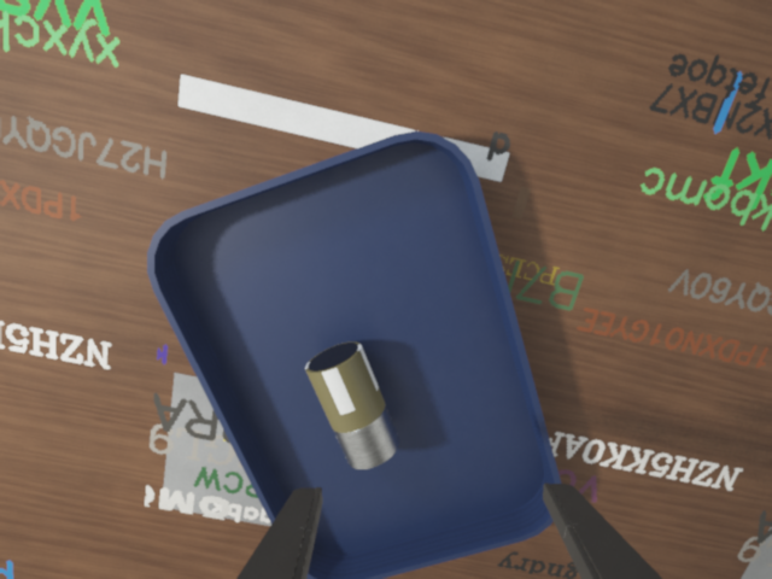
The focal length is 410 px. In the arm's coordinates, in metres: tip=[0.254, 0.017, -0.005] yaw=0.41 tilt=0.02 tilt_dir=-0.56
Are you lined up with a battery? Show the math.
Battery: pixel (354, 404)
Where the gripper would land: (414, 371)
Gap right in the picture ≈ -0.026 m
Gap up in the picture ≈ -0.003 m
Picture right, in the arm's axes = (cos(yaw), sin(yaw)) = (cos(0.41), sin(0.41)) = (0.917, 0.399)
Picture up, in the arm's axes = (-sin(yaw), cos(yaw)) = (-0.399, 0.917)
Move = gap right × picture right + gap up × picture up = -0.026 × (0.917, 0.399) + (-0.003) × (-0.399, 0.917) = (-0.023, -0.013) m
New position = tip + move = (0.254, 0.017) + (-0.023, -0.013) = (0.231, 0.004) m
Length of the move = √((-0.023)² + (-0.013)²) = 0.026 m
Lined up (within 0.02 m)? 0.026 ≥ 0.02, so no
